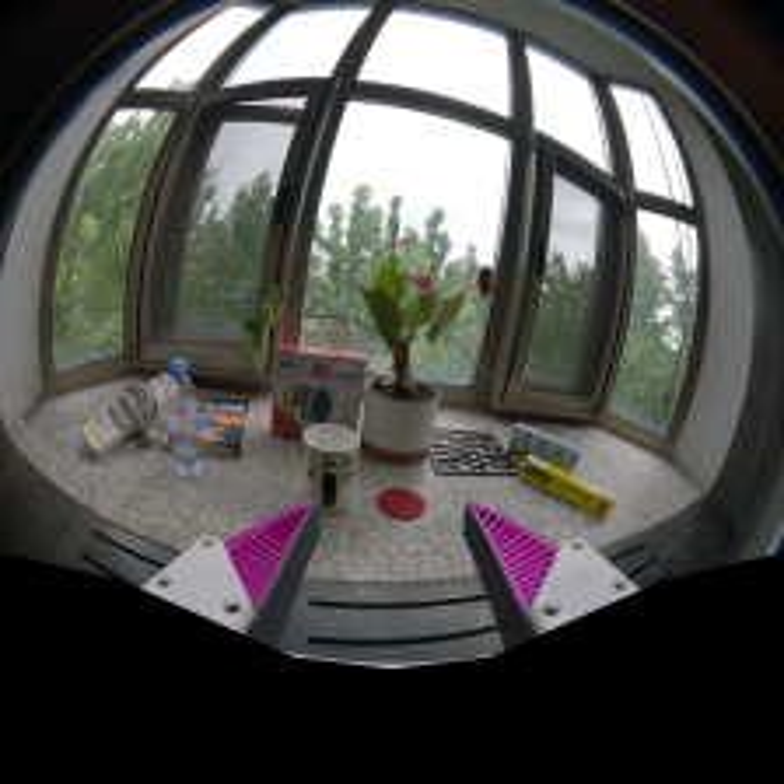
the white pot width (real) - 14.4 cm
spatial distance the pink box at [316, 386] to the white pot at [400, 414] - 19.7 cm
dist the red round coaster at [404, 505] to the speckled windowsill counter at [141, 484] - 50.1 cm
